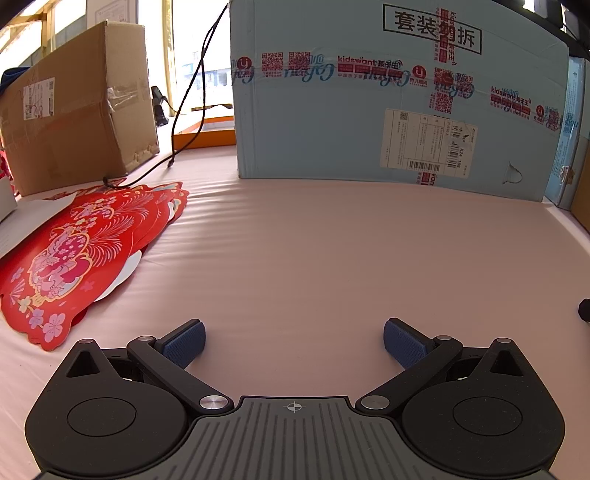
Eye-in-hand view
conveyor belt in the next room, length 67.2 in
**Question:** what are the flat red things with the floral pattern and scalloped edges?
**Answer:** red floral paper decorations, by the look of them

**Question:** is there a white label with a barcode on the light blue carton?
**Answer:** yes, there is

**Question:** Work out how far point x=76, y=272 is from the camera's viewpoint. Give it in inches.
**Answer:** 7 inches

**Question:** distance camera the large light-blue carton at x=387, y=96
Give it in inches.
**Answer:** 10 inches

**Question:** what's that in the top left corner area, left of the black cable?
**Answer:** a brown cardboard box

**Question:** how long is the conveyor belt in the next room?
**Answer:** The conveyor belt in the next room is 67.2 in long.

**Question:** what depth is the pink table cover at x=332, y=259 at
Give it in inches.
**Answer:** 8 inches

